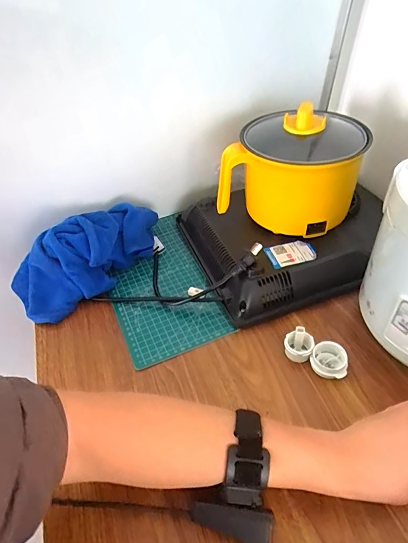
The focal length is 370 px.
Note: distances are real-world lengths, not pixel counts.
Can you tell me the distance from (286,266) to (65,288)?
318 mm

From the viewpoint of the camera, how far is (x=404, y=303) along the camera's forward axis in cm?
37.5

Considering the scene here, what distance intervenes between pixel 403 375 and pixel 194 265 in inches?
12.72

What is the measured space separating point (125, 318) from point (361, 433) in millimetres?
332

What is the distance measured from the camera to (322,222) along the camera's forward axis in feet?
1.700

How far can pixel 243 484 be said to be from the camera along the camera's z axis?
1.004ft

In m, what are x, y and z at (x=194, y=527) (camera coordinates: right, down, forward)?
(-0.009, 0.230, 0.332)

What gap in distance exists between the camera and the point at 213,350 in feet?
1.572

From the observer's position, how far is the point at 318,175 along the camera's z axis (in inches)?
17.69

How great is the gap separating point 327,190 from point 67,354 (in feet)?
1.315

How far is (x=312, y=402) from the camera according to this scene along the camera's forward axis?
0.420m

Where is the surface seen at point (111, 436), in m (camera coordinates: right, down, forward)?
(-0.076, 0.136, 0.304)

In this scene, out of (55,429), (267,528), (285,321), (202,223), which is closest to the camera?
(55,429)

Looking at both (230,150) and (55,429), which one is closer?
(55,429)

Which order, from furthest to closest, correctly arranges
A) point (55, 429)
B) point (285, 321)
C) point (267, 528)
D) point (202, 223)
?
point (202, 223), point (285, 321), point (267, 528), point (55, 429)

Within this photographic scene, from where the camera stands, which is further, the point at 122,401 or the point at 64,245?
the point at 64,245

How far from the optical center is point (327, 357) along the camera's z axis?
44.2cm

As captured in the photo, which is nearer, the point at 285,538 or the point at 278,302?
the point at 285,538

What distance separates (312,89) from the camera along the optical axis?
2.089 ft

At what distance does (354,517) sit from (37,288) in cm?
47.1

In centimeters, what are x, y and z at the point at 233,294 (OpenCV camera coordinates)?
(4.1, 3.2, 51.5)

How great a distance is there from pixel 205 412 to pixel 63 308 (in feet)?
0.986

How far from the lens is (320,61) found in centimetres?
60.5
